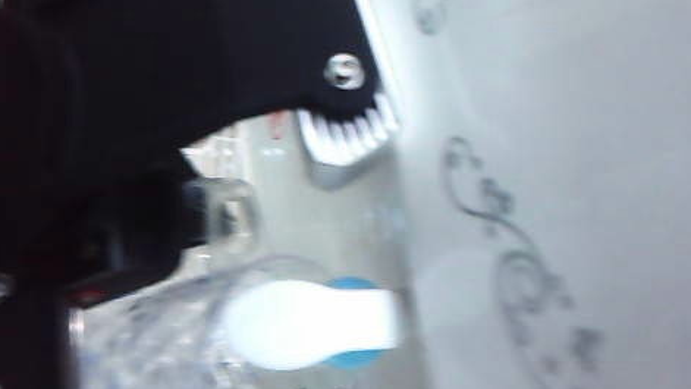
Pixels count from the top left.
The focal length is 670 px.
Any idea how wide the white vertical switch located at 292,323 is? 20 mm
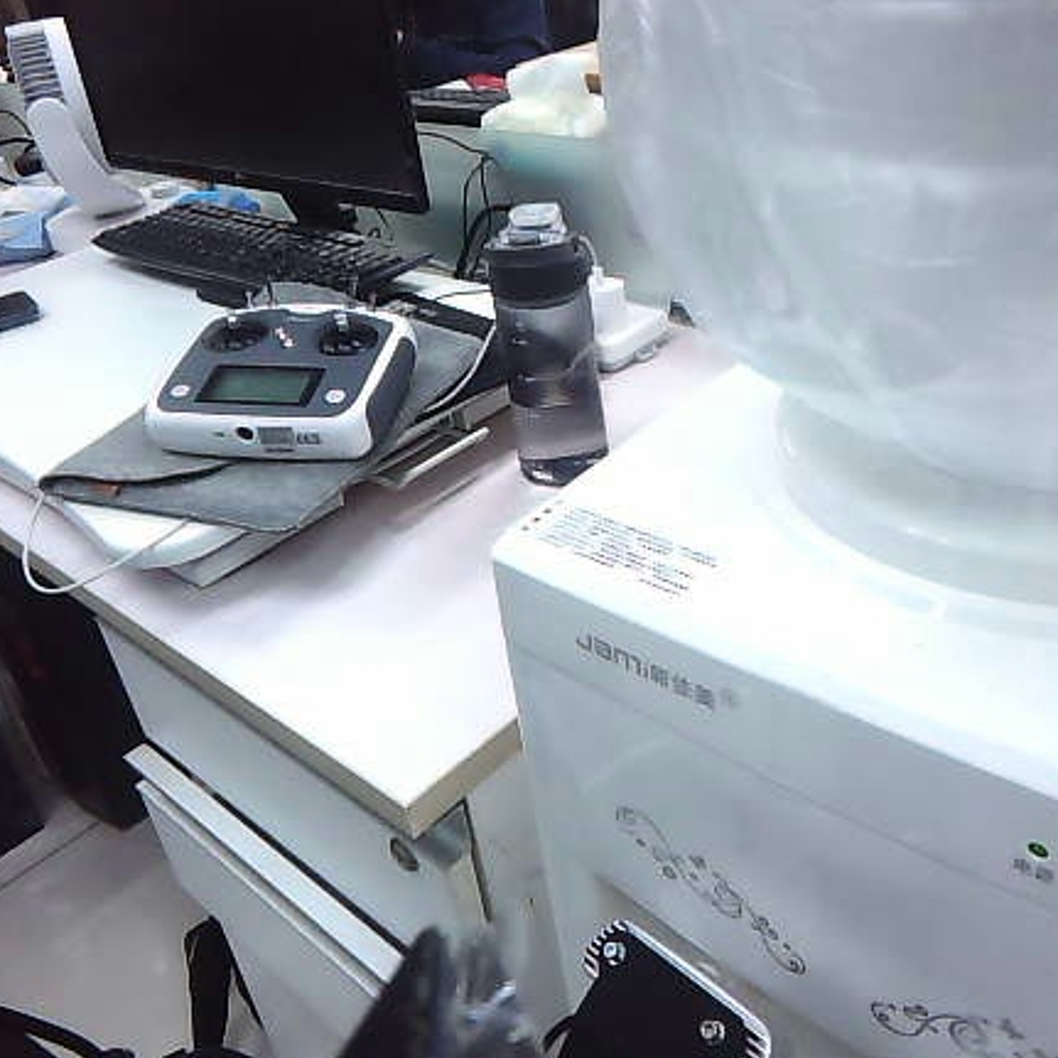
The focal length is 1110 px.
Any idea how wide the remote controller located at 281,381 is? 177 mm
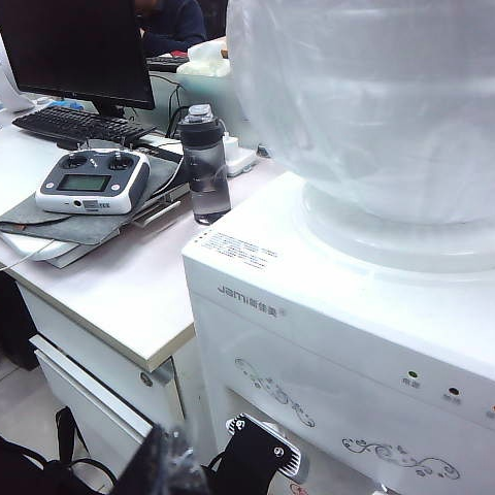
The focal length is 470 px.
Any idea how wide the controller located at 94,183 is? 173 mm
